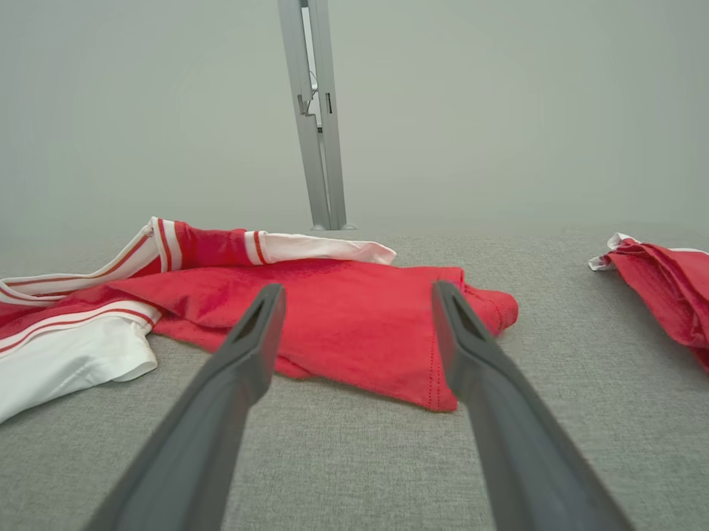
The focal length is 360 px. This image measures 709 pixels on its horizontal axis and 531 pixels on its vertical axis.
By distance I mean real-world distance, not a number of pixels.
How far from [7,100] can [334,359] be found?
0.958 metres

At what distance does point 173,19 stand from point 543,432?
31.87 inches

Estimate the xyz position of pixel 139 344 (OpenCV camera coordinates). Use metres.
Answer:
(-0.166, 0.061, 0.275)

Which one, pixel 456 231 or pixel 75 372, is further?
pixel 456 231

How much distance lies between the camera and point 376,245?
33.1cm

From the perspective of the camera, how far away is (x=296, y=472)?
20.4cm

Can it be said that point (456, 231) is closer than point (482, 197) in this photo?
Yes

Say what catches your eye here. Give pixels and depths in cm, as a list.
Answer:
- garment [345, 317]: 26.1 cm

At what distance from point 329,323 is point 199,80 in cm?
63.2

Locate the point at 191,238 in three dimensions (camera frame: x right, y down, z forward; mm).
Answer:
(-130, -22, 287)

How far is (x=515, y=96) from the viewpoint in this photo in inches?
25.02

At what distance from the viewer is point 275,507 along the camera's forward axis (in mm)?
190

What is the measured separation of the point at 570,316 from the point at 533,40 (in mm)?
517

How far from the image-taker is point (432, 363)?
9.20 inches

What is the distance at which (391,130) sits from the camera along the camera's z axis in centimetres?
68.6

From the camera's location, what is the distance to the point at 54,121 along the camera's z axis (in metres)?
0.735

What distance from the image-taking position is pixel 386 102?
66.2 cm

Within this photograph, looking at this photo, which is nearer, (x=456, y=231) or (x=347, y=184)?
(x=456, y=231)
